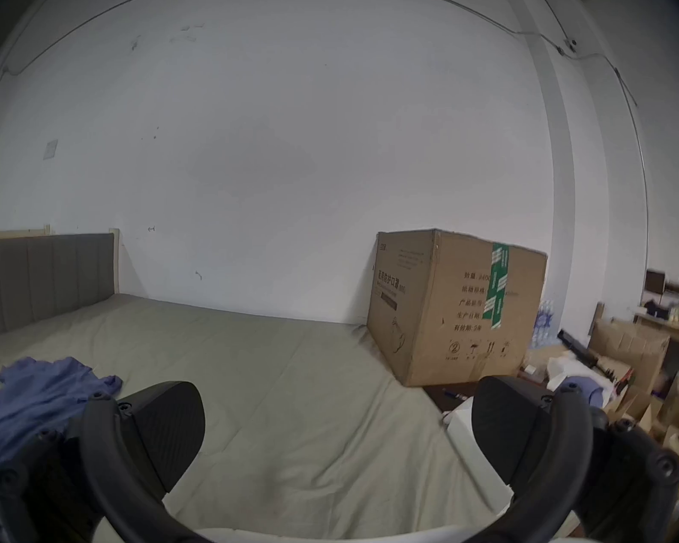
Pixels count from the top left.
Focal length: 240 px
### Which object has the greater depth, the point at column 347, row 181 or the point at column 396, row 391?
the point at column 347, row 181

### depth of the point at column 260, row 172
around 114.4 centimetres

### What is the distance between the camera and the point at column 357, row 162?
around 119.6 centimetres

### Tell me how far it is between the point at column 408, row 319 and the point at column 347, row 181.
around 77.9 centimetres

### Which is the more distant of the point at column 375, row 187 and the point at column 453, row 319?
the point at column 375, row 187

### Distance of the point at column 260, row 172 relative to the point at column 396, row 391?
around 114.6 centimetres

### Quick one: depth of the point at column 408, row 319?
around 77.6 centimetres

